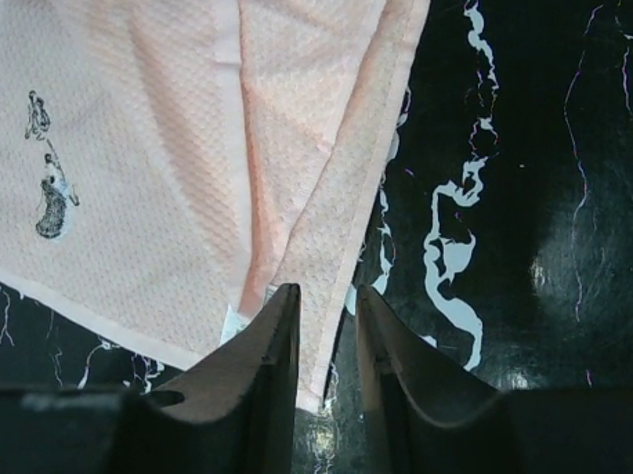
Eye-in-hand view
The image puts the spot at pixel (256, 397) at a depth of 8.7 cm.
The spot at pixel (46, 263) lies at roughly 32.5 cm from the camera.
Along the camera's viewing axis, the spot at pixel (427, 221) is 24.8 cm out.
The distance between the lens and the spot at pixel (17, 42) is 31.5 cm.
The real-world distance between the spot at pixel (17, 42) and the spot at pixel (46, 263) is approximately 13.0 cm.
